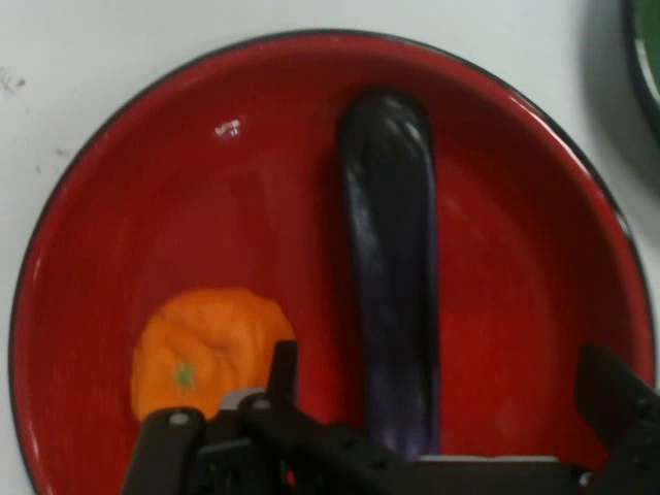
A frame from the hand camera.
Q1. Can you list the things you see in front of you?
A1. A red dish, an eggplant, an orange pumpkin-like item, part of a green dish and black gripper fingers

Q2. Next: the point at <452, 241> or the point at <230, 360>, which is closer to the camera?
A2. the point at <230, 360>

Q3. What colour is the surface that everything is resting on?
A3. White

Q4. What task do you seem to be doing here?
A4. Picking up or placing an item in a dish

Q5. Depth to the long dark purple aubergine at <389, 257>, please.
A5. roughly 0.249m

Q6. Depth of the point at <149, 261> from the viewer?
A6. roughly 0.284m

Q7. depth of the point at <396, 119>
A7. roughly 0.254m

